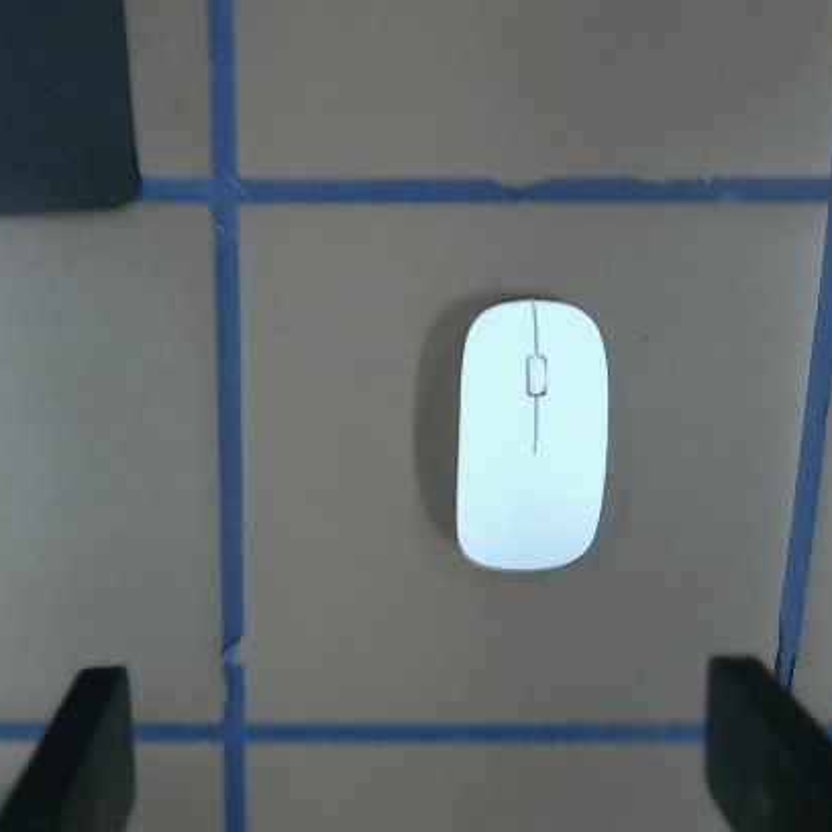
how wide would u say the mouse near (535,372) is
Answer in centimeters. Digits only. 5.6
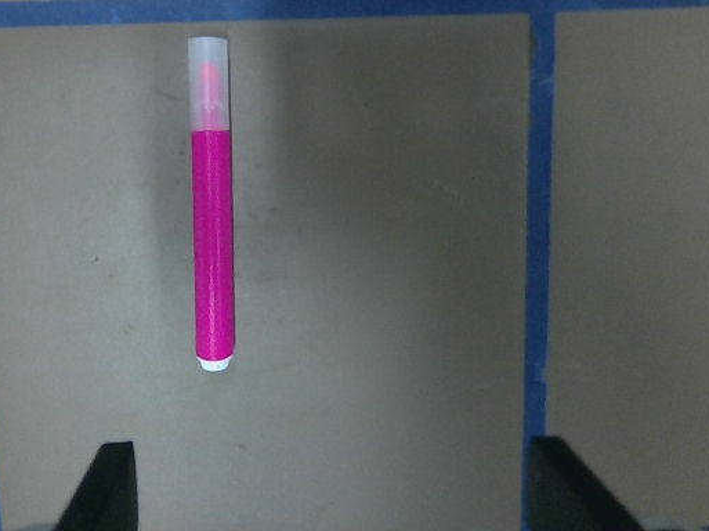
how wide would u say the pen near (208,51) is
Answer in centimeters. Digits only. 1.5
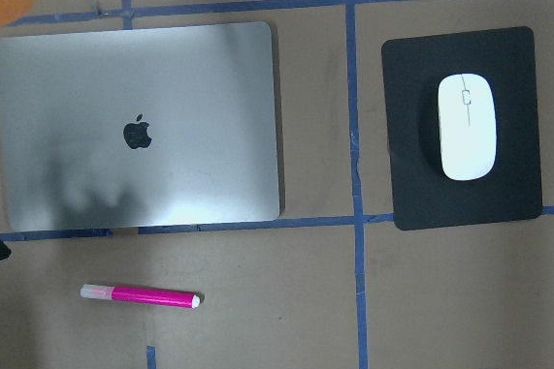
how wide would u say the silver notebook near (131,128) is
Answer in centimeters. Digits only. 20.8
